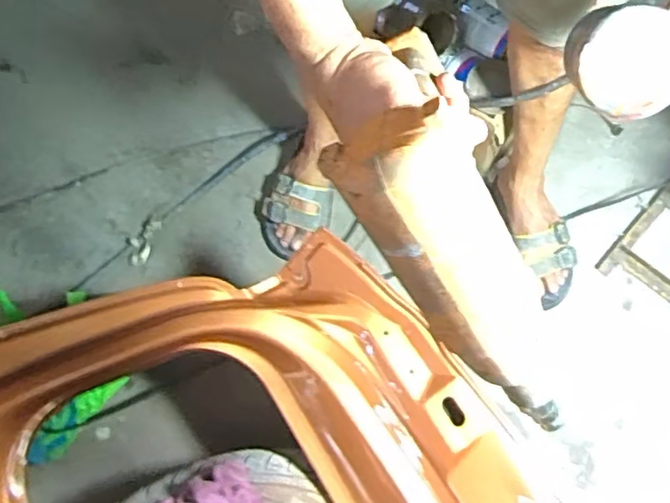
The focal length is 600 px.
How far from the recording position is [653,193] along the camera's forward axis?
1023mm

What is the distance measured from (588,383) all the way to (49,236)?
96.2cm

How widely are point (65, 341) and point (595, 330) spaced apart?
0.791 m

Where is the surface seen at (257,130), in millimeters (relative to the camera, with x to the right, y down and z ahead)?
(-143, -232, 1164)

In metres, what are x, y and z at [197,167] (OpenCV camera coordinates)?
(-0.246, -0.156, 1.145)

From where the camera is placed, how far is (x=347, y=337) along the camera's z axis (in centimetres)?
74.5

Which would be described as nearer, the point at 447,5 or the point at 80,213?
the point at 447,5

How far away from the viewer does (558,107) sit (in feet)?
2.652

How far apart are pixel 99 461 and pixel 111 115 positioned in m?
0.630

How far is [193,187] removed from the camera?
1.132m

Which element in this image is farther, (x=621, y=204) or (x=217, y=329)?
(x=621, y=204)

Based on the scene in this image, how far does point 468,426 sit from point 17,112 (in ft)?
3.426

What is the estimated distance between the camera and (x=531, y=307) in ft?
3.265

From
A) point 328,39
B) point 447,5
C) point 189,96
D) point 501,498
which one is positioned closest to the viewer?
point 328,39

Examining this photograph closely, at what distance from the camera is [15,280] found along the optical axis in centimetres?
110.9

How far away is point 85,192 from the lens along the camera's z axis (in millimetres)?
1163

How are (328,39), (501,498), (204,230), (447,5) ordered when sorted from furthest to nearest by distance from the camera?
(204,230) → (447,5) → (501,498) → (328,39)

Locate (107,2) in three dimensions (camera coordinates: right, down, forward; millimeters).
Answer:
(-470, -526, 1319)

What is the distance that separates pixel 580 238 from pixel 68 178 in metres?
0.940

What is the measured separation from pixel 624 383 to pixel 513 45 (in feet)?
1.906

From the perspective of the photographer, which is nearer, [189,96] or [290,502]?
[290,502]

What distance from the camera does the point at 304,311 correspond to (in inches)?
30.15

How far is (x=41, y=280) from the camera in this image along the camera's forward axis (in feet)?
3.625
